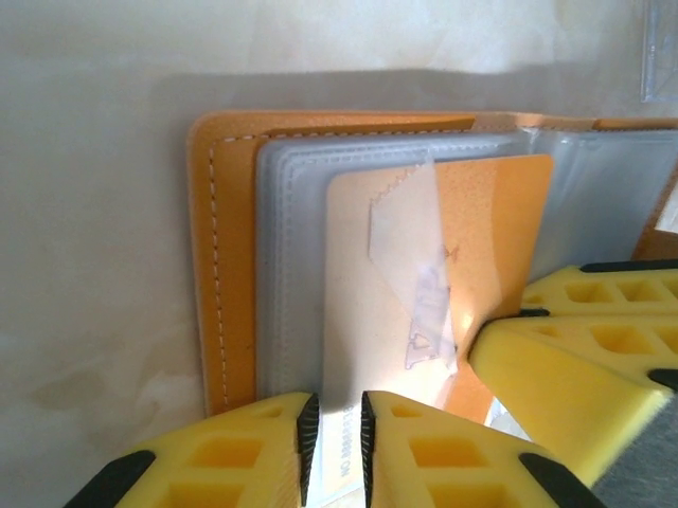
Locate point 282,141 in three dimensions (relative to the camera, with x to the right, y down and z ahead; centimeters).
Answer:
(-0.8, -1.9, 6.7)

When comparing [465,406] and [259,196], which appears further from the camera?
[465,406]

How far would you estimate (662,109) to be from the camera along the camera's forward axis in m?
0.18

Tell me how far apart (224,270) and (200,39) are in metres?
0.04

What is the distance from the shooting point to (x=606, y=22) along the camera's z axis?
0.13 m

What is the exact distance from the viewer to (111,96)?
0.06 meters

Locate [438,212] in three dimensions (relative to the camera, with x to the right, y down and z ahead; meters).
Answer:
(0.022, -0.009, 0.085)

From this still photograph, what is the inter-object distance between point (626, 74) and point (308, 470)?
168 mm

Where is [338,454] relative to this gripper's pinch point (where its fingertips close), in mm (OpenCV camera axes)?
(1, 15, 10)

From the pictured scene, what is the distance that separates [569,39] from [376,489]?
0.13 m

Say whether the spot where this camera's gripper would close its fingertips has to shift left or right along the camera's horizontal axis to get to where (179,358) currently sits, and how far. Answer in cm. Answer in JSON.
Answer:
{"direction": "left", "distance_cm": 2.9}

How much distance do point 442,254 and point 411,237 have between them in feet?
0.04

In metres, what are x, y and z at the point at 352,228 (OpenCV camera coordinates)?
(0.004, -0.005, 0.076)

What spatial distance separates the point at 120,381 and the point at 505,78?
0.369 ft

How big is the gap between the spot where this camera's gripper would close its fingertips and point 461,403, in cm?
5.1

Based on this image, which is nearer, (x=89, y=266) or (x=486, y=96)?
(x=89, y=266)

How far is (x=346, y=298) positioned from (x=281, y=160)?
0.03 metres

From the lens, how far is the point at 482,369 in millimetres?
110

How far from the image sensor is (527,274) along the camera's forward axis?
0.11 metres

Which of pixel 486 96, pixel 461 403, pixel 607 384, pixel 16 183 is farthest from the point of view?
pixel 461 403

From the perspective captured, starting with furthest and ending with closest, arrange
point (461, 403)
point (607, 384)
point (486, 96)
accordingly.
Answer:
point (461, 403), point (486, 96), point (607, 384)

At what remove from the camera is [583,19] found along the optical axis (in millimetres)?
120

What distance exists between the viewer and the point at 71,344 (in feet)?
0.21

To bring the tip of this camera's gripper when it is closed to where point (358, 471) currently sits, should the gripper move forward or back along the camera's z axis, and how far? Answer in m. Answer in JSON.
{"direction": "forward", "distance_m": 0.019}

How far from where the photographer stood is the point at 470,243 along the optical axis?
0.10 m

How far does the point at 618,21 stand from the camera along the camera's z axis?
0.13 m
